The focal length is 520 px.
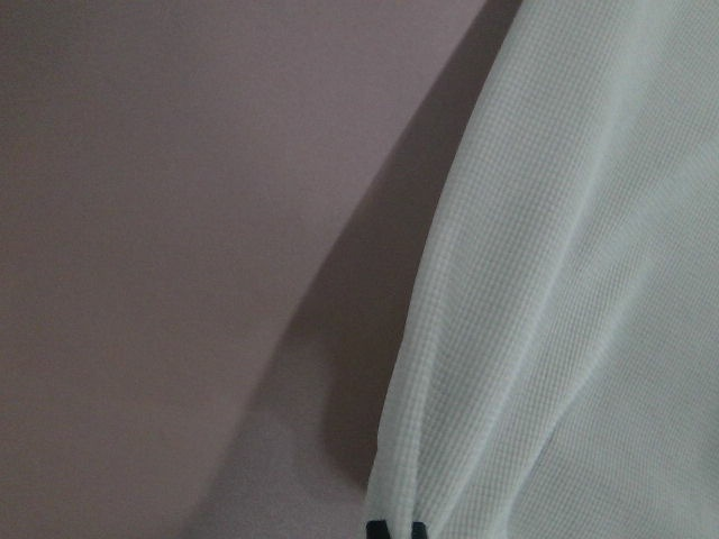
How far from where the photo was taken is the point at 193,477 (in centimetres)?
18.3

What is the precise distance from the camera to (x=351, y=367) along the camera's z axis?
0.640ft

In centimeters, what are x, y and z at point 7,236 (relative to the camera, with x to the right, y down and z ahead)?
(-11.4, -1.2, 16.9)

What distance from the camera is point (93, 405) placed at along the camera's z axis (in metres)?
0.17

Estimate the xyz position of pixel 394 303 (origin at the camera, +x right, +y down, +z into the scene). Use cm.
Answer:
(1.3, 1.2, 19.9)

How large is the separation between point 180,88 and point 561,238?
141mm

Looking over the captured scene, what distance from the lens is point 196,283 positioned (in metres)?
0.18

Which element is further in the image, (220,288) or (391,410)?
(220,288)

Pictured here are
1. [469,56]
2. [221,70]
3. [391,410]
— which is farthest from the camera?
[469,56]

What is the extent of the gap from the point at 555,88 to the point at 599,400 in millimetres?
122

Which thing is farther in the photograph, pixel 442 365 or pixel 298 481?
pixel 298 481

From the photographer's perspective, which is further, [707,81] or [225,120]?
[707,81]

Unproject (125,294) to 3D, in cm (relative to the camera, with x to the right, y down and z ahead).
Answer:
(-7.9, 0.7, 17.7)

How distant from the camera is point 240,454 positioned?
0.611 ft

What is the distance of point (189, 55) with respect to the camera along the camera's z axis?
180 millimetres

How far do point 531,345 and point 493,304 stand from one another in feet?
0.10

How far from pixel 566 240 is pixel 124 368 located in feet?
0.52

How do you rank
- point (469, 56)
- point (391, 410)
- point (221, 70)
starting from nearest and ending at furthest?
point (391, 410) < point (221, 70) < point (469, 56)

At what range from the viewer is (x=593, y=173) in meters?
0.19

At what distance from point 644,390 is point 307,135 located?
171 mm

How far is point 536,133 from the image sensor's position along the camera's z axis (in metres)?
0.18

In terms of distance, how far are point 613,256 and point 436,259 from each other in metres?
0.08

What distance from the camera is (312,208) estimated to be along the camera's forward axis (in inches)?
7.53
